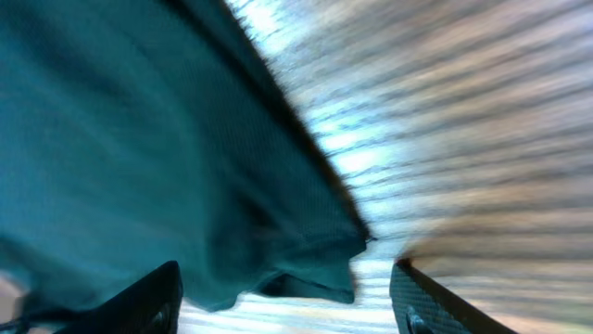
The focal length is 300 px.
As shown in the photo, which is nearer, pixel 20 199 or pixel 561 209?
pixel 561 209

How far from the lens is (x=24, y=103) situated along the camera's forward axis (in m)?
0.106

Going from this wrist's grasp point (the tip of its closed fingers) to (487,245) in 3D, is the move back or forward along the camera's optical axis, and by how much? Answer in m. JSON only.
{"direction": "back", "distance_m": 0.019}

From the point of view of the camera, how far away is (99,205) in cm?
14.4

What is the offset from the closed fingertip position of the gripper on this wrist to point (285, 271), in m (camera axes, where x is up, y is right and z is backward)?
(-0.004, -0.003, -0.015)

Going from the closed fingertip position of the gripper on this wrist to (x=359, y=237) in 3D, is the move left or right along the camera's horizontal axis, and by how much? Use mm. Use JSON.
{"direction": "right", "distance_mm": 20}

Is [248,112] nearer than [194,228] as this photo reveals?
Yes

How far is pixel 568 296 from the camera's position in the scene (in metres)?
0.078

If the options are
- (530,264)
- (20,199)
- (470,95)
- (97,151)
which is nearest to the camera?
(470,95)

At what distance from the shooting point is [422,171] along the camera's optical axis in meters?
0.068

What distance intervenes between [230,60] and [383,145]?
0.126 feet

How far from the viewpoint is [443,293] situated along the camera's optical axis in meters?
0.071

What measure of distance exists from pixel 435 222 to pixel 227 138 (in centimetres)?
5.8

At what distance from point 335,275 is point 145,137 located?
7.8cm

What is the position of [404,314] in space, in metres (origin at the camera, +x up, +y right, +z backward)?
(-0.043, 0.032, -0.086)

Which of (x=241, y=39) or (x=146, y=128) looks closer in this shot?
(x=241, y=39)

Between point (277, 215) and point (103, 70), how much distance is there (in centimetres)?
6.4

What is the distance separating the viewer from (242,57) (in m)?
0.064

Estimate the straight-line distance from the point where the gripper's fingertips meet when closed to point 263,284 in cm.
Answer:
3.3

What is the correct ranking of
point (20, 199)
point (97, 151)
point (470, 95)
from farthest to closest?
point (20, 199), point (97, 151), point (470, 95)

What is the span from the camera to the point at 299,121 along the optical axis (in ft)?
0.232

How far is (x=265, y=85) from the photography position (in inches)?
2.63

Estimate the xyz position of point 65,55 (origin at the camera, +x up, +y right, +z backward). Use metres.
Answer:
(0.030, -0.062, -0.081)

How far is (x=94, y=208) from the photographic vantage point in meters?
0.149

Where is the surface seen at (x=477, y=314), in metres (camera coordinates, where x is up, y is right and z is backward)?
(-0.031, 0.039, -0.062)
